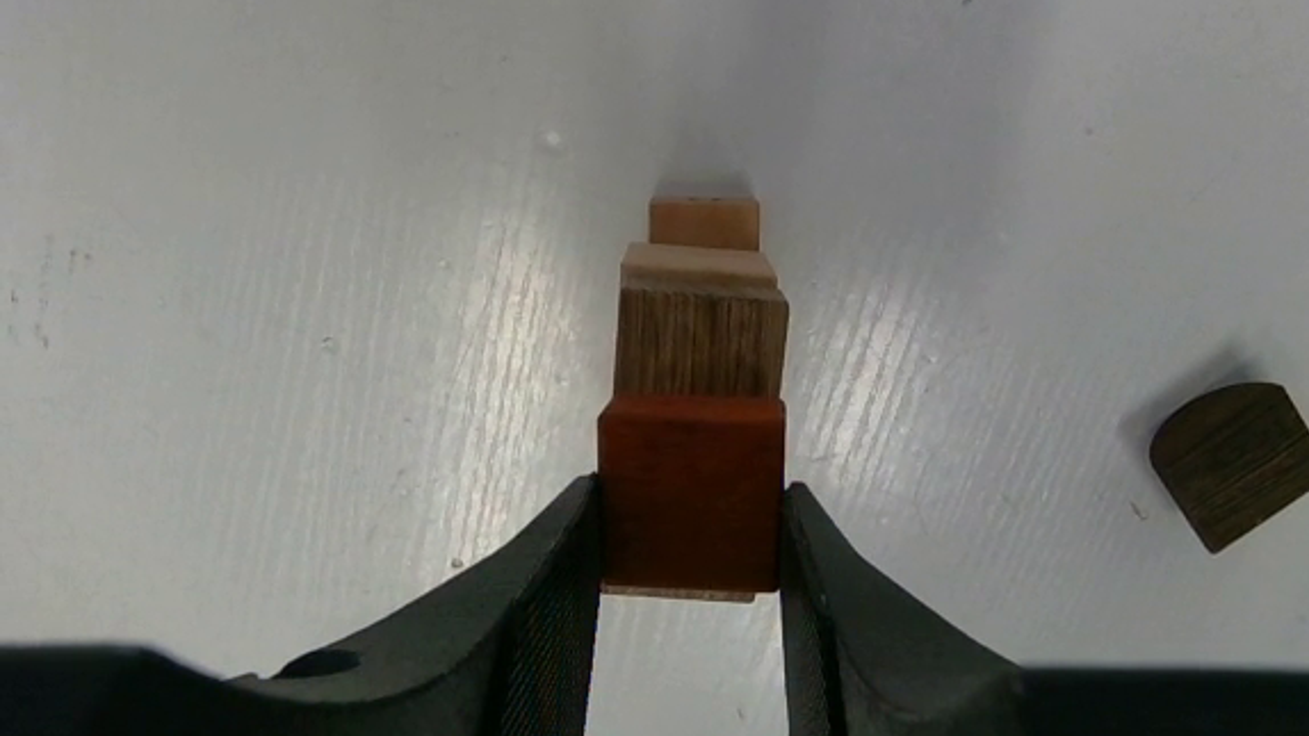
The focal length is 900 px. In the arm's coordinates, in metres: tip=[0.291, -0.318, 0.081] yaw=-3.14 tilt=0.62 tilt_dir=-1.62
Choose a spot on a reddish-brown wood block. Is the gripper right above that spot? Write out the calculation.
Reddish-brown wood block: at (692, 468)
Going straight down, the gripper lands at: (691, 494)
Error right in the image: about 0.000 m
Error up in the image: about 0.007 m
Image right, in the arm's axes = (cos(yaw), sin(yaw)) = (cos(-3.14), sin(-3.14)) = (-1.000, -0.002)
Image up, in the arm's axes = (-sin(yaw), cos(yaw)) = (0.002, -1.000)
Move = error right * image right + error up * image up = 0.000 * (-1.000, -0.002) + 0.007 * (0.002, -1.000) = (0.000, -0.007) m
Goal = tip + move = (0.291, -0.318) + (0.000, -0.007) = (0.291, -0.325) m
Length of the move = sqrt(0.000^2 + (-0.007)^2) = 0.007 m
Lined up (within 0.02 m)? 0.007 < 0.02, so yes
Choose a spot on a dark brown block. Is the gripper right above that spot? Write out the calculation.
Dark brown block: at (1234, 452)
Going straight down, the gripper lands at: (691, 494)
Error right in the image: about 0.130 m
Error up in the image: about -0.013 m, ignoring height (the point only appears above the landing spot because of the viewpoint)
Image right, in the arm's axes = (cos(yaw), sin(yaw)) = (cos(-3.14), sin(-3.14)) = (-1.000, -0.002)
Image up, in the arm's axes = (-sin(yaw), cos(yaw)) = (0.002, -1.000)
Move = error right * image right + error up * image up = 0.130 * (-1.000, -0.002) + (-0.013) * (0.002, -1.000) = (-0.130, 0.013) m
Goal = tip + move = (0.291, -0.318) + (-0.130, 0.013) = (0.161, -0.305) m
Length of the move = sqrt((-0.130)^2 + 0.013^2) = 0.131 m
Lined up (within 0.02 m)? 0.131 >= 0.02, so no
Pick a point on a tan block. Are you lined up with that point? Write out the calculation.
Tan block: at (680, 222)
Going straight down, the gripper lands at: (691, 494)
Error right in the image: about -0.003 m
Error up in the image: about 0.041 m
Image right, in the arm's axes = (cos(yaw), sin(yaw)) = (cos(-3.14), sin(-3.14)) = (-1.000, -0.002)
Image up, in the arm's axes = (-sin(yaw), cos(yaw)) = (0.002, -1.000)
Move = error right * image right + error up * image up = -0.003 * (-1.000, -0.002) + 0.041 * (0.002, -1.000) = (0.003, -0.041) m
Goal = tip + move = (0.291, -0.318) + (0.003, -0.041) = (0.294, -0.359) m
Length of the move = sqrt(0.003^2 + (-0.041)^2) = 0.041 m
Lined up (within 0.02 m)? 0.041 >= 0.02, so no
